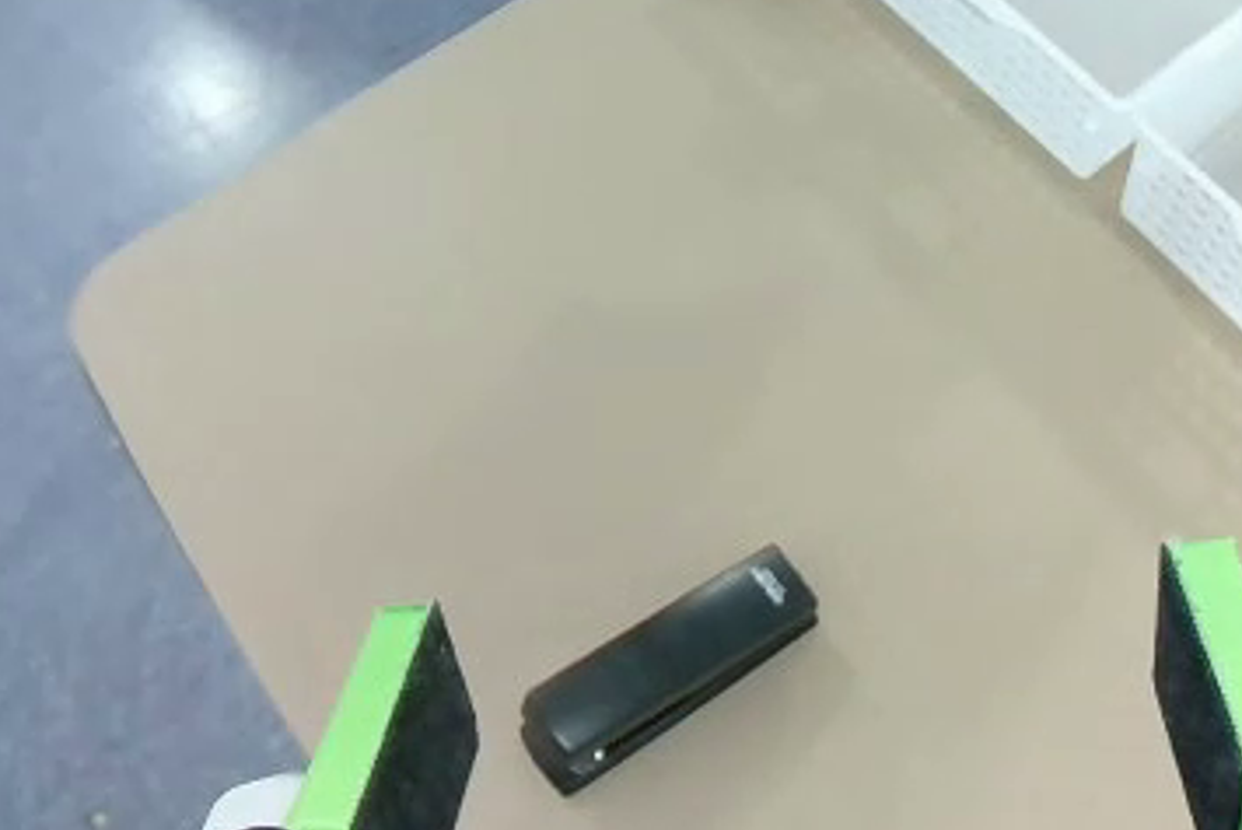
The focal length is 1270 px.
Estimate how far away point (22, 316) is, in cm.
158.0
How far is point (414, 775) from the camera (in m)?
0.127
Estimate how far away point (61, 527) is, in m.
1.424
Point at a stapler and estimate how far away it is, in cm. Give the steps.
Pixel: (676, 674)
Opposite edges: (533, 755), (798, 578)
Apparent size = sqrt((798 - 533)**2 + (755 - 578)**2) = 319 px
Real size ~ 11.5 cm
Depth = focal length * real size / apparent size = 1270 * 11.5 / 319 = 45.8 cm
